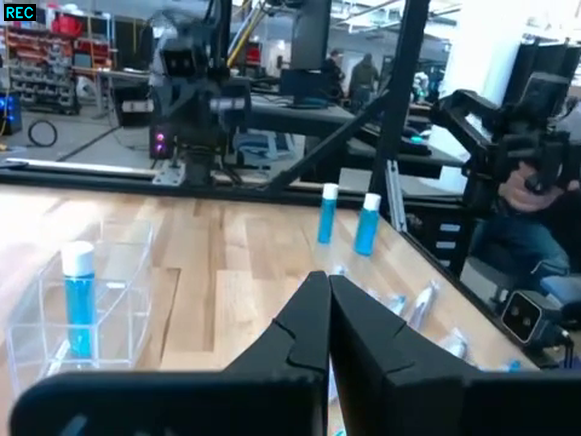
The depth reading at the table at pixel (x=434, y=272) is 55.8 cm.
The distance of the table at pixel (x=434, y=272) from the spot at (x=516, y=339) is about 15.7 cm.
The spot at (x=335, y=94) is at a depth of 131.7 cm.
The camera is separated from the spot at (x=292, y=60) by 131.8 cm.
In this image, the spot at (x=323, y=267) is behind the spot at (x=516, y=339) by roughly 11.7 cm.
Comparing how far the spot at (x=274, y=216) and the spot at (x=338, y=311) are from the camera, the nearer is the spot at (x=338, y=311).
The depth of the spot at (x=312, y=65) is 126.5 cm.
